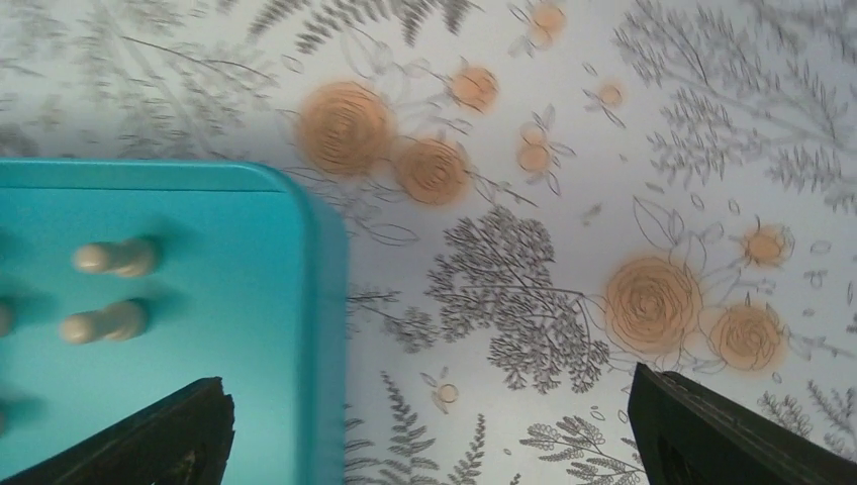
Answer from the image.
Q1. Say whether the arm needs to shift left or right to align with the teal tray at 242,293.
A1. left

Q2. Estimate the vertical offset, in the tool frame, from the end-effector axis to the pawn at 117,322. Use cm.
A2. 2.4cm down

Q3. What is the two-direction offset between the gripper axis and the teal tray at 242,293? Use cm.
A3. 8.0cm left, 2.1cm down

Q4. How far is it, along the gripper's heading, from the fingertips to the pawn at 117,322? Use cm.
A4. 5.9cm

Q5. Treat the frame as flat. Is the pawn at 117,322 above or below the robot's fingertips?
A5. above

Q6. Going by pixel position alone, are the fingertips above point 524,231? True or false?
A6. false

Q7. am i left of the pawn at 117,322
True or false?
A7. false

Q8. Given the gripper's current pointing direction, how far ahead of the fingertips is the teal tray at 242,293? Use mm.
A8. 76mm

